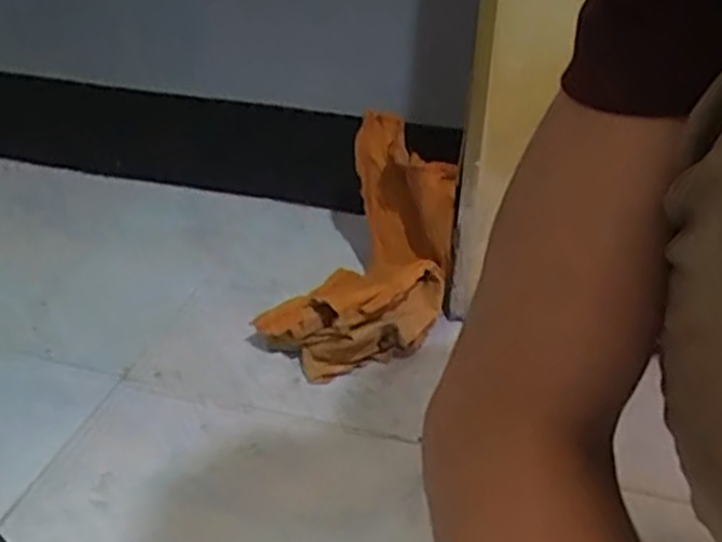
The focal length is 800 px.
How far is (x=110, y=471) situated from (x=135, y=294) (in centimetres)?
26.6

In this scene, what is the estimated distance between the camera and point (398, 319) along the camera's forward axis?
29.45 inches

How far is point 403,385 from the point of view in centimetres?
73.6

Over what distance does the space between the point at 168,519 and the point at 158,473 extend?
0.160 feet

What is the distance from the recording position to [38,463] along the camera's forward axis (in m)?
0.66

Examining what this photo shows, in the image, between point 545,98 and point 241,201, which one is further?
point 241,201

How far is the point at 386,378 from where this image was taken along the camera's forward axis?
743mm

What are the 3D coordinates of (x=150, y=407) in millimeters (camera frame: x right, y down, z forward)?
(-190, 123, 719)

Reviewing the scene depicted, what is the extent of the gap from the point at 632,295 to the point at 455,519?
0.348ft

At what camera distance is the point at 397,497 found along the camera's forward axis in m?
0.63

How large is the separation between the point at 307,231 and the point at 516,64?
14.11 inches

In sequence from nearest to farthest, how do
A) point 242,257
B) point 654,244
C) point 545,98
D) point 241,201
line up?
1. point 654,244
2. point 545,98
3. point 242,257
4. point 241,201

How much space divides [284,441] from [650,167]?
520 millimetres

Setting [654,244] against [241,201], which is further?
[241,201]

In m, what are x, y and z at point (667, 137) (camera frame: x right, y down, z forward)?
(0.085, -0.037, 0.220)

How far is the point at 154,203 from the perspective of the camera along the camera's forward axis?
40.69 inches

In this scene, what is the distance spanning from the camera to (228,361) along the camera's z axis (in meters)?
0.77

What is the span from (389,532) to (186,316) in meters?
0.33

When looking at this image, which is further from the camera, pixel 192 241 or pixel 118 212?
pixel 118 212

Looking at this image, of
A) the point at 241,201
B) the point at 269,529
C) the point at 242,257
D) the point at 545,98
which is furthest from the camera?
the point at 241,201

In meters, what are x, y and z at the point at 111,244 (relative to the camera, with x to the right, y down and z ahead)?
(-0.310, -0.033, 0.991)

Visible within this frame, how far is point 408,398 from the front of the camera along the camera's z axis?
721 mm

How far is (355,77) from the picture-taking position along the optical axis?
39.35 inches
